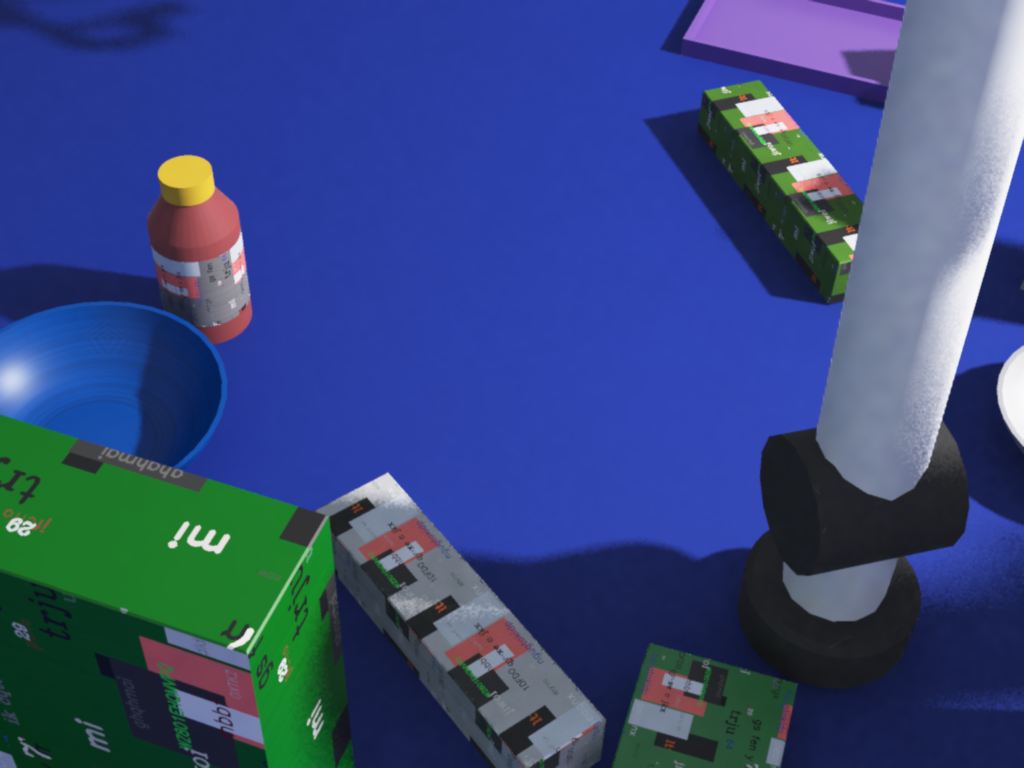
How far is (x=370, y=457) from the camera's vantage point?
2.695 ft

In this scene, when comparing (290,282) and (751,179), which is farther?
(751,179)

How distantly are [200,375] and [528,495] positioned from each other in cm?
20.0

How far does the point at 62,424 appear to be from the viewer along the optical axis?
0.83 meters

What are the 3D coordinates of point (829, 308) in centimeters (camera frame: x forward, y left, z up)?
(91.9, -20.1, 4.8)

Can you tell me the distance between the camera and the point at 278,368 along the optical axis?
2.851 feet

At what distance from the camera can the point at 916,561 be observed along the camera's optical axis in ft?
2.56

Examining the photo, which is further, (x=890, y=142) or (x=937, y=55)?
(x=890, y=142)

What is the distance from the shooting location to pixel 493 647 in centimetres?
68.9

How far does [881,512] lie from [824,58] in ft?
1.86

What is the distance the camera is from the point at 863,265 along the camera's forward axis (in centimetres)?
57.9

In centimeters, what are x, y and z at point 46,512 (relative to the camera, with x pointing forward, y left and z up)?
(51.0, 16.4, -4.5)

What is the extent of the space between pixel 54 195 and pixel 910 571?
608mm

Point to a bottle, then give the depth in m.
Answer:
(199,251), 0.829 m

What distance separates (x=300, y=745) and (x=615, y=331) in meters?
0.41

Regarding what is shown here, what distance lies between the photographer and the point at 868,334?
1.940ft

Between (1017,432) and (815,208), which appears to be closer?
(1017,432)

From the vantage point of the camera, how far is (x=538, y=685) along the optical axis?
67.5 cm
